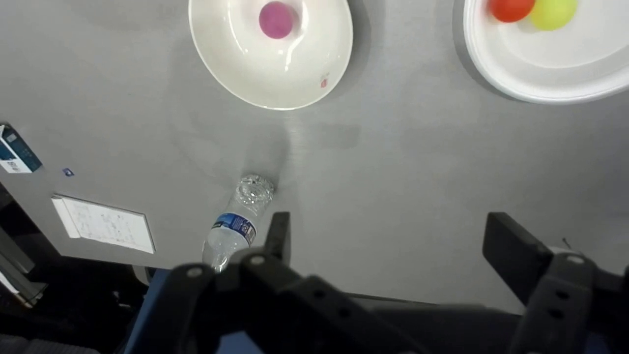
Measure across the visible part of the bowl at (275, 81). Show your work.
Actual size ≈ 17.3 cm
Opposite edges: (199, 55), (350, 55)
Size in pixels = 350 − 199 = 151 px
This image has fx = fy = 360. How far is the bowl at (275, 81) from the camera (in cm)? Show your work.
Distance = focal length × actual size ÷ size in pixels = 360 × 17.3 ÷ 151 = 41.2 cm
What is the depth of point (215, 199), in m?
0.679
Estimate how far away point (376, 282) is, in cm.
74.4
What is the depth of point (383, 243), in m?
0.663
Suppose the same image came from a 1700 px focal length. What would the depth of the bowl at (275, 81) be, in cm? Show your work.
Distance = focal length × actual size ÷ size in pixels = 1700 × 17.3 ÷ 151 = 194.8 cm
